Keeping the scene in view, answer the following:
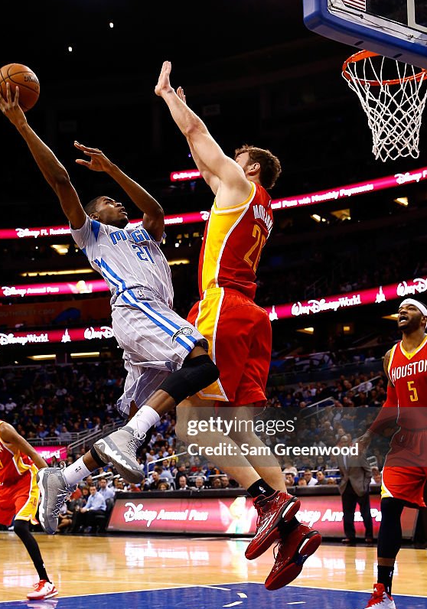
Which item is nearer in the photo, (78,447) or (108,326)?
(78,447)

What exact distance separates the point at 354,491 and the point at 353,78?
6.81 meters

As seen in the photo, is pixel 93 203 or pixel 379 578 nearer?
pixel 93 203

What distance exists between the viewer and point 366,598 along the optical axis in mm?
8028

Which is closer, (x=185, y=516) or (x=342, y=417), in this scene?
(x=185, y=516)

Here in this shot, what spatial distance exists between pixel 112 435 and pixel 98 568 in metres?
8.07

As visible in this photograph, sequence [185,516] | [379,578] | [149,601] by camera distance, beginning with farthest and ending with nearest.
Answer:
[185,516]
[149,601]
[379,578]

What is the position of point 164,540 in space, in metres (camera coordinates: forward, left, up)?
(16.24, 0.98, -4.70)

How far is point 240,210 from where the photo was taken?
14.4ft

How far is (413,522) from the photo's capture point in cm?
1326

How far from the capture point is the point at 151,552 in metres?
13.7

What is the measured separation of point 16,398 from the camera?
3402 cm

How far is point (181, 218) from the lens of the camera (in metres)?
37.3

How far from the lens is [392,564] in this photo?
6.77 m

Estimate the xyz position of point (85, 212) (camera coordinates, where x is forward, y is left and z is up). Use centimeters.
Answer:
(485, 76, 55)

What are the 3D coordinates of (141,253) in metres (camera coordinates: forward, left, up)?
(4.71, 0.41, 0.29)

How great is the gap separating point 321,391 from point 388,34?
818 inches

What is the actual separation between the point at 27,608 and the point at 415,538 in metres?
7.53

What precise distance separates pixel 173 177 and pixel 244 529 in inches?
974

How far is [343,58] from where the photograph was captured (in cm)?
3494

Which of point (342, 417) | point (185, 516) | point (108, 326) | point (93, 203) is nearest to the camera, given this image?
point (93, 203)

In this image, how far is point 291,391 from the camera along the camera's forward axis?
26.8 metres

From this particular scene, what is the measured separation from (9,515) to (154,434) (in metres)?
16.5
